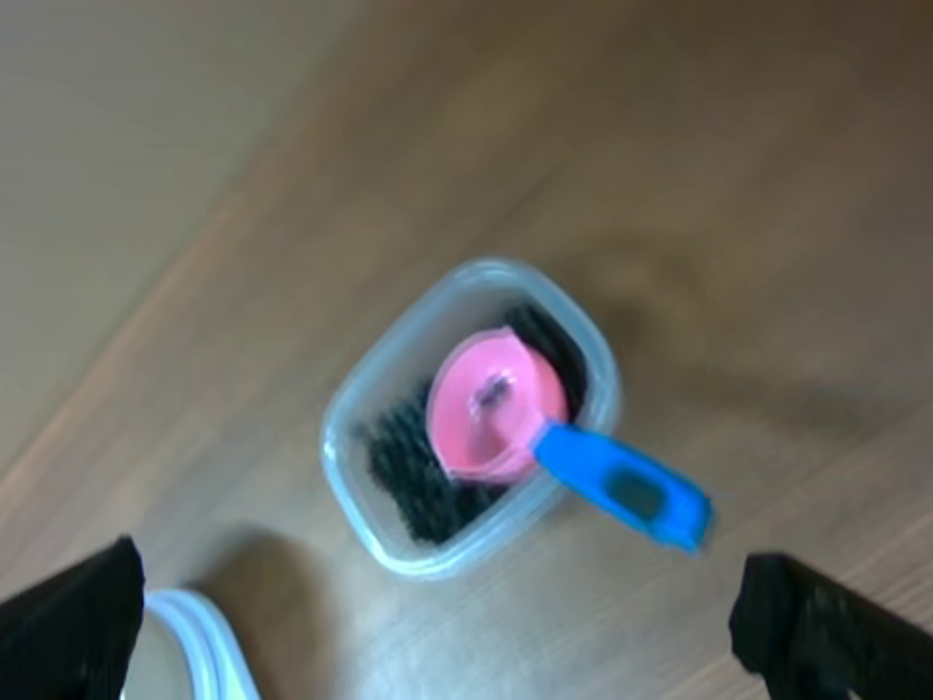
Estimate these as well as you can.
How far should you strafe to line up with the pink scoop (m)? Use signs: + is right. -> 0.025
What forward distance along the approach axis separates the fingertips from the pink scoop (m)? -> 0.237
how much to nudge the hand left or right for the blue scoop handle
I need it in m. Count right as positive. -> 0.062
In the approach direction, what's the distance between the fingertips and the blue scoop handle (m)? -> 0.142
